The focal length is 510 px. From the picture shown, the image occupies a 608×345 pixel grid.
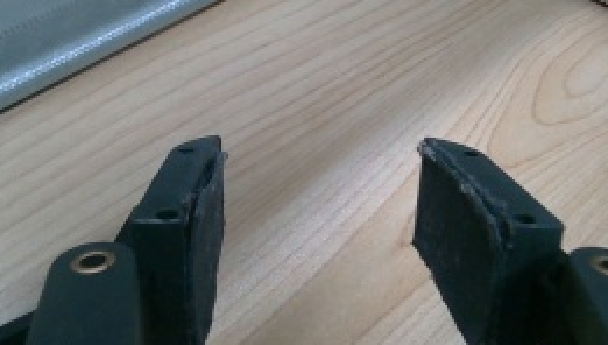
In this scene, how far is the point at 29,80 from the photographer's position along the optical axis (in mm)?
153

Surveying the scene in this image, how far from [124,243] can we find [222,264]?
7.0 centimetres

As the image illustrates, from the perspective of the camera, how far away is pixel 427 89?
0.187 meters

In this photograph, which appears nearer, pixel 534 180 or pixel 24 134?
pixel 24 134

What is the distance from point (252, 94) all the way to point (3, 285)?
9.4 centimetres

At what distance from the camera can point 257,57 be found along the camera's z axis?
18.2 centimetres

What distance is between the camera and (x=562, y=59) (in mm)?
207

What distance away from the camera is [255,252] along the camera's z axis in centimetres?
14.6

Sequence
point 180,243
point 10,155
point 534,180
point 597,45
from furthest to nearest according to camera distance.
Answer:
point 597,45 → point 534,180 → point 10,155 → point 180,243

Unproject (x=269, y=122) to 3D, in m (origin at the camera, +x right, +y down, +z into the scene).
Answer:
(-0.012, -0.017, 0.169)

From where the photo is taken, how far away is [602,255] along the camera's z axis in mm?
73

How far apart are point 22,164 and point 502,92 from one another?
16.7 centimetres

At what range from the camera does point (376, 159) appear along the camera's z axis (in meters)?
0.169

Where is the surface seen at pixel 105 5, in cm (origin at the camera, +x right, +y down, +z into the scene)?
(-7.2, -6.1, 17.8)

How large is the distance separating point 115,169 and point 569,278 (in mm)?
124

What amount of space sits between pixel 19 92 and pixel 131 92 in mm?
34

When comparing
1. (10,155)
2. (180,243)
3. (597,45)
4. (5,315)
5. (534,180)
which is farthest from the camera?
(597,45)

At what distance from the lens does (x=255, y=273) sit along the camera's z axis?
0.143m

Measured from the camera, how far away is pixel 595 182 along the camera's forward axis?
178mm

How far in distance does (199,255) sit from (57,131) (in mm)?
99

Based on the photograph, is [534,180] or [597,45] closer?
[534,180]

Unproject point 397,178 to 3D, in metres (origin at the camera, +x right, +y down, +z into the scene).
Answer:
(0.030, 0.002, 0.166)

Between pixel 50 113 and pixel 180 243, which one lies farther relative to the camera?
pixel 50 113
